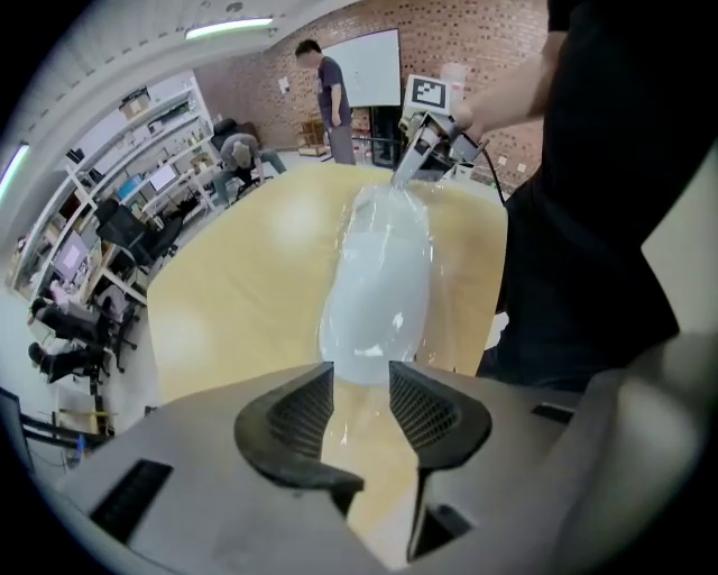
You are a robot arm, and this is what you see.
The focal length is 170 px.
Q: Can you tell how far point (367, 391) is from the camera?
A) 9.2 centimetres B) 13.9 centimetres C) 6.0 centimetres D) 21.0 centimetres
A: B
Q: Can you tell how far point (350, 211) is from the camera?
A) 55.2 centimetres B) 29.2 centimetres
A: B
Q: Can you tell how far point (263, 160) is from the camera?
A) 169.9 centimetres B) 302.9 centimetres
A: A
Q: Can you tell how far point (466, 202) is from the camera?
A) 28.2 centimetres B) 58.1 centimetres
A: A
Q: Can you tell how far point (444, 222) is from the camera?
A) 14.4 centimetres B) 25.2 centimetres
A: B
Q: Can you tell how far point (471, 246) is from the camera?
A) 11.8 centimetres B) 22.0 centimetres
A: B
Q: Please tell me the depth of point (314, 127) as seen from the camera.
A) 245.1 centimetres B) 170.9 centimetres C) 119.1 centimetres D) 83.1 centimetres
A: A
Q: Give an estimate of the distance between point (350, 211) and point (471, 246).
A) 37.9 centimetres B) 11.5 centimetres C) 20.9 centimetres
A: C
